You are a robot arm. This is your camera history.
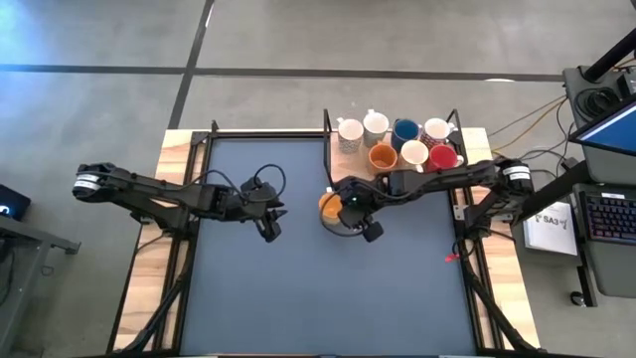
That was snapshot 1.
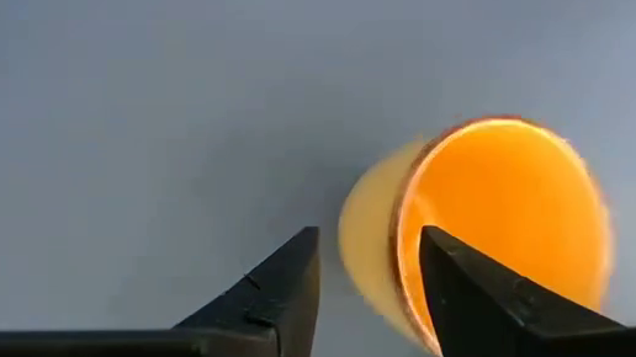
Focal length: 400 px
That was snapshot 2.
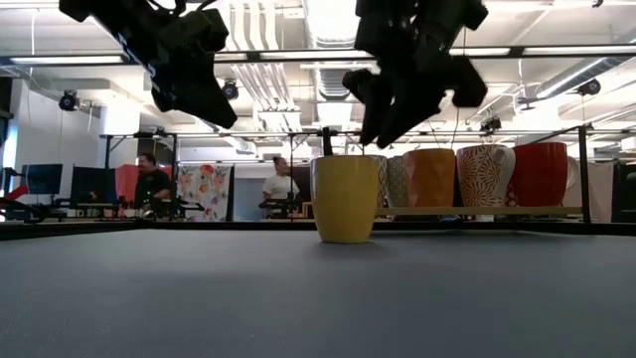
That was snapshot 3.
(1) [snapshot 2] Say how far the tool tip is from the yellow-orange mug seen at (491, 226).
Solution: 9 cm
